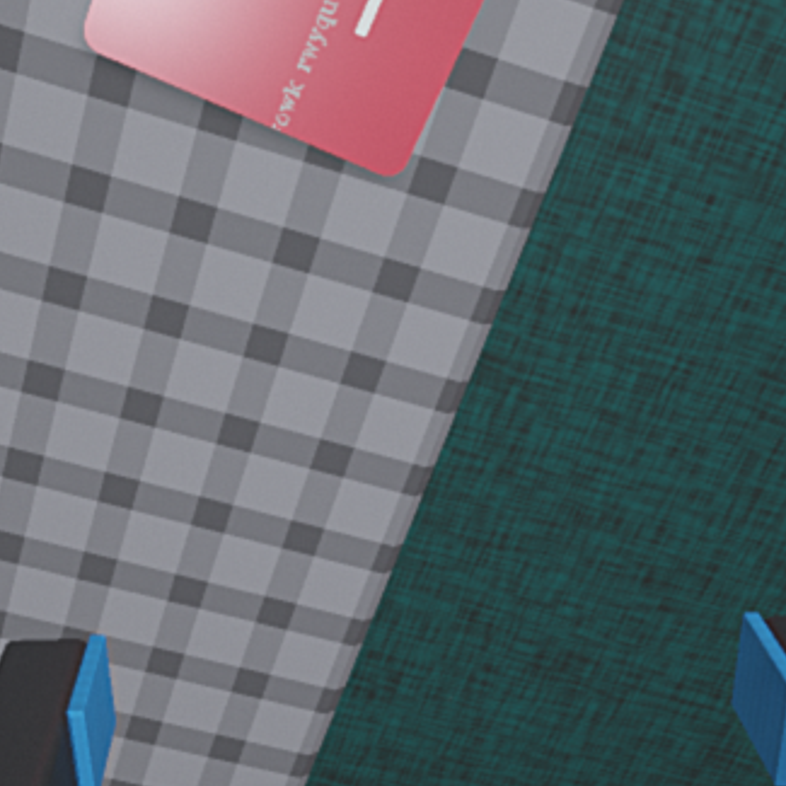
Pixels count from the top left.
The left/right displacement of point 463,131 relative to the tool tip is 12 millimetres to the right.
Along where the gripper points, the separation between its tips and point 463,131 is 79 millimetres.
Looking through the wrist camera, the vertical separation between the gripper's forward line and point 463,131 is 47 millimetres up.
